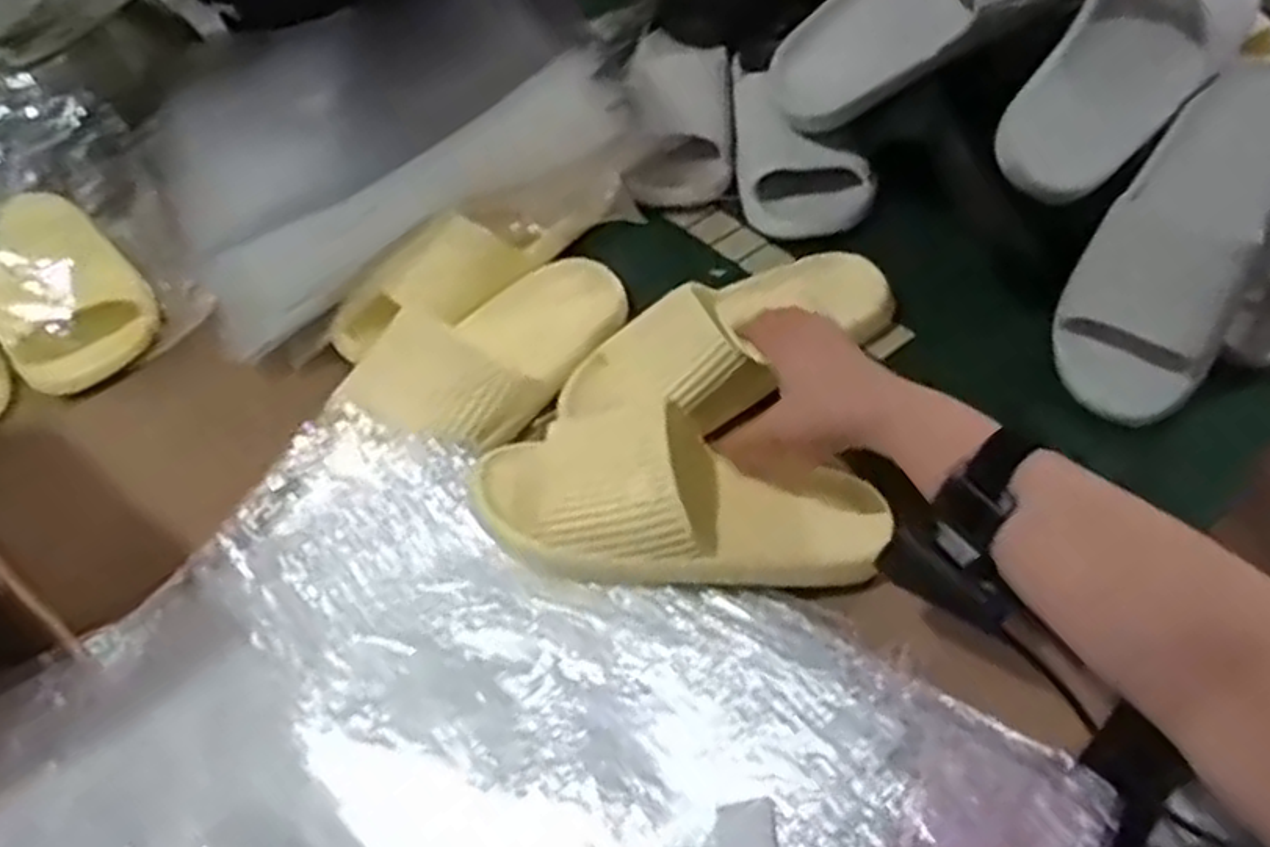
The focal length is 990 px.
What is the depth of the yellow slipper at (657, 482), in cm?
59.8
